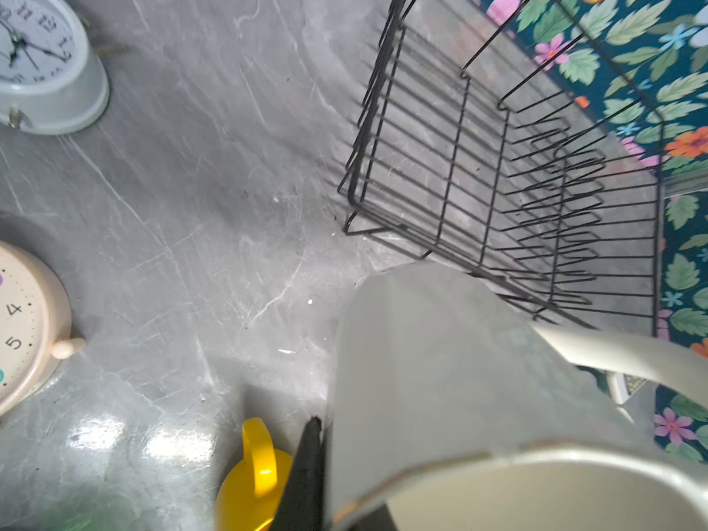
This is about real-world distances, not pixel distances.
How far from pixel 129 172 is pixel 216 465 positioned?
0.251 m

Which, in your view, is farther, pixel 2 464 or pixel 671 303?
pixel 671 303

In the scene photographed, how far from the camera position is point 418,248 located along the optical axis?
0.378 meters

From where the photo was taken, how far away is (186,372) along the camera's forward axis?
0.249m

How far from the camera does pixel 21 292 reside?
7.08 inches

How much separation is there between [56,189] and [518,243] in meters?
0.539

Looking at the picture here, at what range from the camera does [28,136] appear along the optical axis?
0.700 ft

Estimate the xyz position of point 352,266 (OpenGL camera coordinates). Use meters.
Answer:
(-0.004, -0.001, -0.333)

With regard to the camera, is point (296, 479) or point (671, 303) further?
point (671, 303)

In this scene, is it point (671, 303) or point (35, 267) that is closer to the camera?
point (35, 267)

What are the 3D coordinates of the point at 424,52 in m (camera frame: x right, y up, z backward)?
(0.094, 0.270, -0.413)

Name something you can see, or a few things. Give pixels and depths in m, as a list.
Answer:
- white clock [19, 60]: 0.186 m

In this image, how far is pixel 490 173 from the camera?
17.83 inches

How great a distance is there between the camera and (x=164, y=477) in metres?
0.235

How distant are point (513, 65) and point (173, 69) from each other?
0.506 metres

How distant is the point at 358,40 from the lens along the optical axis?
0.364 meters

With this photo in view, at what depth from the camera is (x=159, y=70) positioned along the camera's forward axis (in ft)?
0.853

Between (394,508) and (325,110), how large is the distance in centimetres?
34.1
